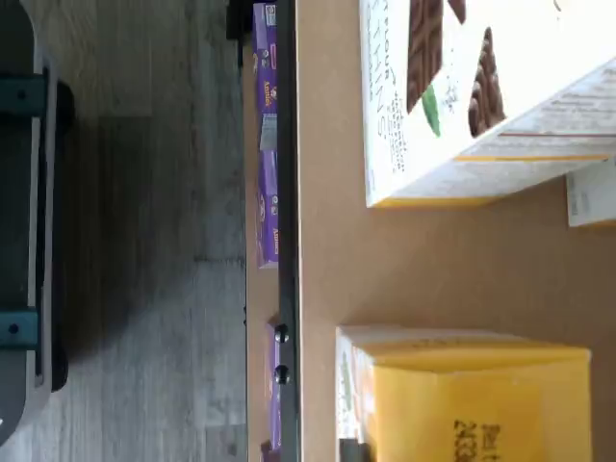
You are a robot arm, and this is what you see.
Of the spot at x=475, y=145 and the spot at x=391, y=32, the spot at x=391, y=32 is lower.
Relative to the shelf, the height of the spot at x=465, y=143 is 10.9 cm.
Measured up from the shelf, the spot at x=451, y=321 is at 0.0 cm.
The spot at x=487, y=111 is 12.3 cm above the shelf.
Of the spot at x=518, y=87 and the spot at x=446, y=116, the spot at x=518, y=87 is higher.
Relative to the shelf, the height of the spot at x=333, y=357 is 0.0 cm.
